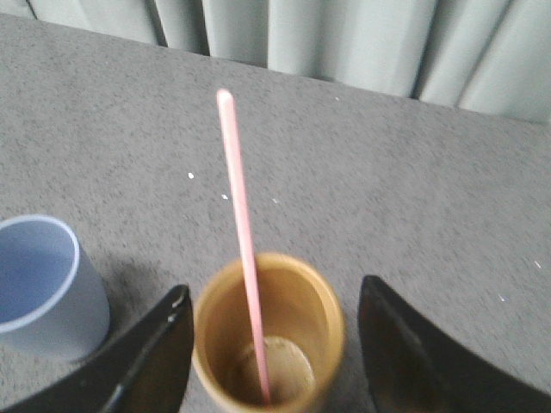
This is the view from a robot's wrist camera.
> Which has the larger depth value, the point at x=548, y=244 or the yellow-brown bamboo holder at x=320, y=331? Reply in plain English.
Probably the point at x=548, y=244.
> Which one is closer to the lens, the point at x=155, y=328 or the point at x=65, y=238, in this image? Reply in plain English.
It looks like the point at x=155, y=328 is nearer.
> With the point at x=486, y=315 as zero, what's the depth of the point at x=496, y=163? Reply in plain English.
4.0 in behind.
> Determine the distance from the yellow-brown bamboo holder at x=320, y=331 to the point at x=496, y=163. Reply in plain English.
About 12.4 in, straight-line.
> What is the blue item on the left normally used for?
Holding drinks
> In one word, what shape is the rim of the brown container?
Round
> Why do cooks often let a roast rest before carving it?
Resting helps the meat keep more of its juices when it is cut.
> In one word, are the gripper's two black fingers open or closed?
Open
